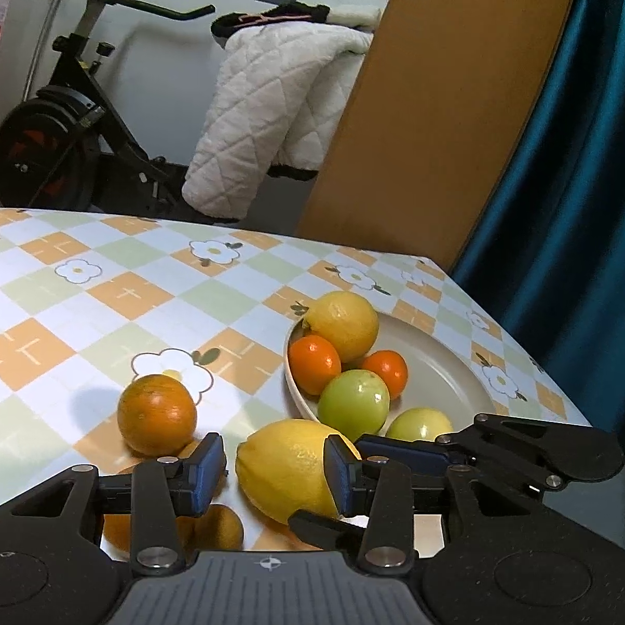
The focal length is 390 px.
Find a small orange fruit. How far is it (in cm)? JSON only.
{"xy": [313, 359], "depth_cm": 25.9}
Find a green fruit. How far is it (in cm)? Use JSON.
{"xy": [353, 404], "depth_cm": 23.1}
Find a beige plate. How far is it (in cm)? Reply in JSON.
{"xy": [440, 383], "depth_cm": 33.1}
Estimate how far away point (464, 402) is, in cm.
31.7
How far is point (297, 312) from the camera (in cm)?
36.5
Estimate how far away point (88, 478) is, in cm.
8.9
